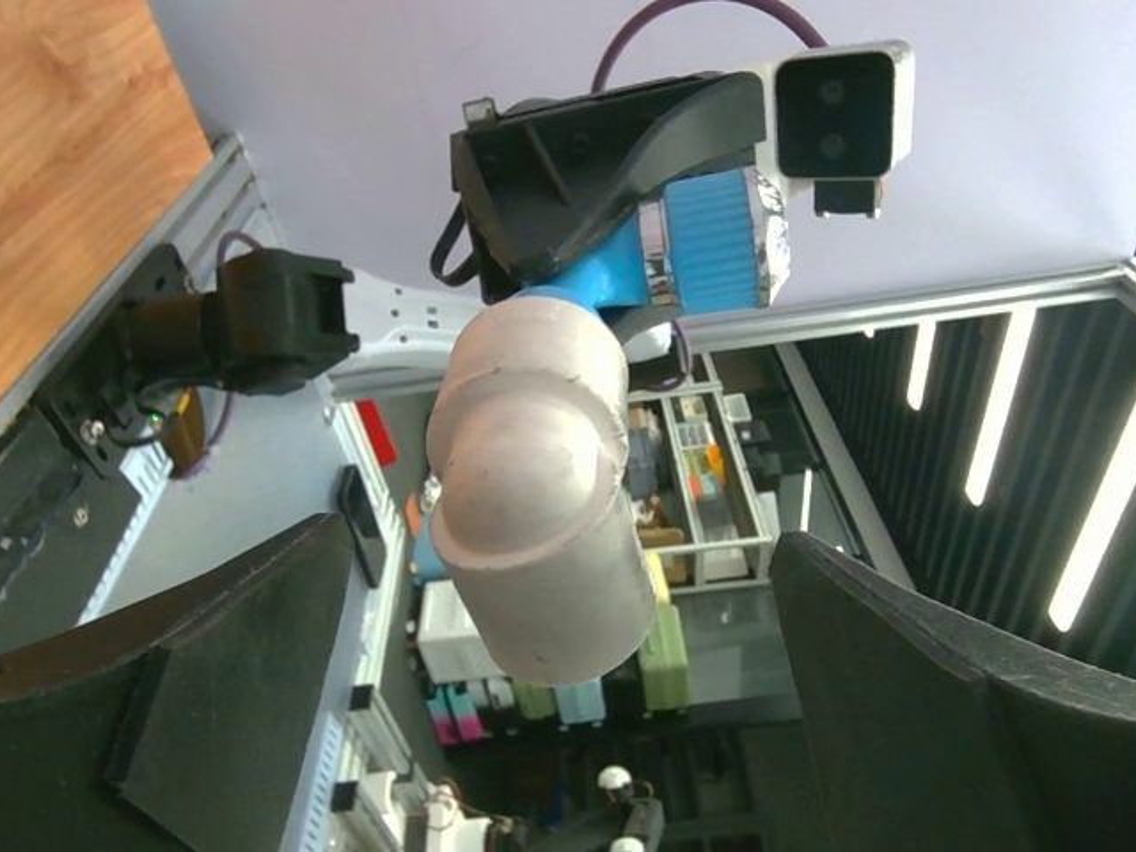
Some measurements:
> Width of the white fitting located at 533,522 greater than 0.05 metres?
no
